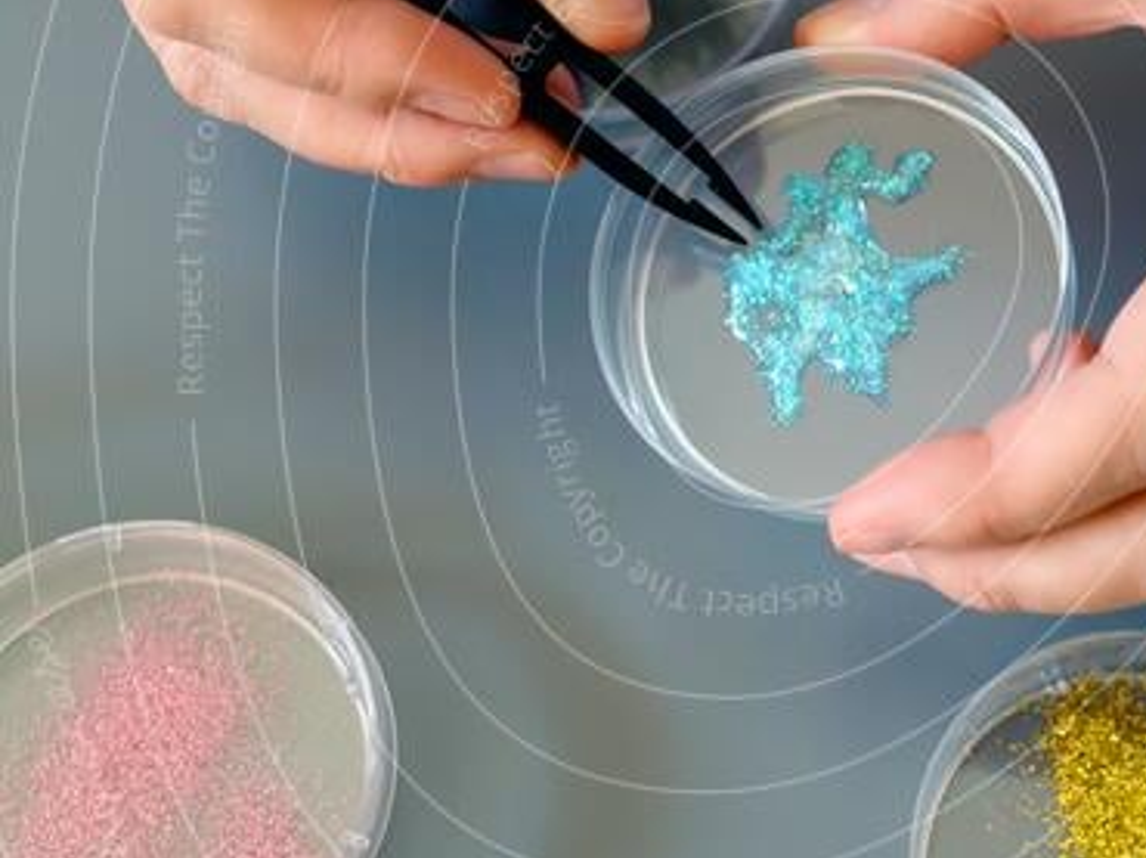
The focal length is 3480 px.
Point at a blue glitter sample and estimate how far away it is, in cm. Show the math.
Position in the image: (831, 280)
Endpoints: (775, 422), (902, 153)
Size in pixels = √((902 − 775)² + (422 − 153)²) = 297 px
Physical size ≈ 5.0 cm
Distance from the camera = focal length × physical size / size in pixels = 3480 × 5.0 / 297 = 58.6 cm
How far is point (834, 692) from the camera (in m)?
0.563
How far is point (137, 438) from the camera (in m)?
0.576
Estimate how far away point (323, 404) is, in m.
0.576
